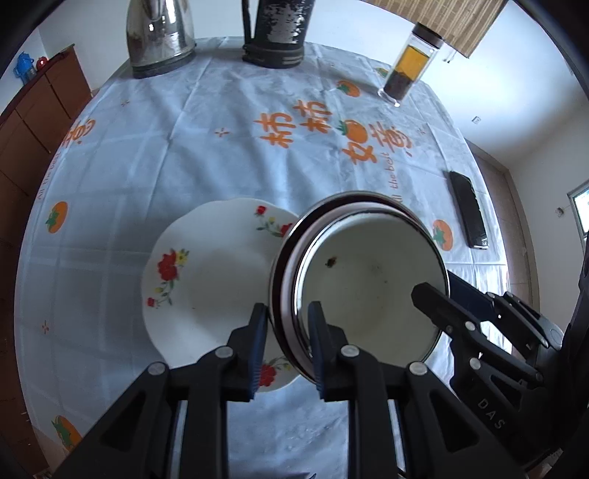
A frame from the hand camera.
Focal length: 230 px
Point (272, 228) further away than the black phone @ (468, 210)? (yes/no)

No

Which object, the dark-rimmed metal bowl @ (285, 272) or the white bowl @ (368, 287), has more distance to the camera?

The white bowl

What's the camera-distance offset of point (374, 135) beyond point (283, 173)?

0.057 meters

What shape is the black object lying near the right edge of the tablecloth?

It is a thin, flat rectangle.

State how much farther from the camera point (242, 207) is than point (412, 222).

0.076 meters

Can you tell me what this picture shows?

Black robotic grippers are at a table with a patterned cloth, where a metal bowl is tilted over a floral white dish, with a few other items around the far edge.

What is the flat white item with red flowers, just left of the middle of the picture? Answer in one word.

Plate

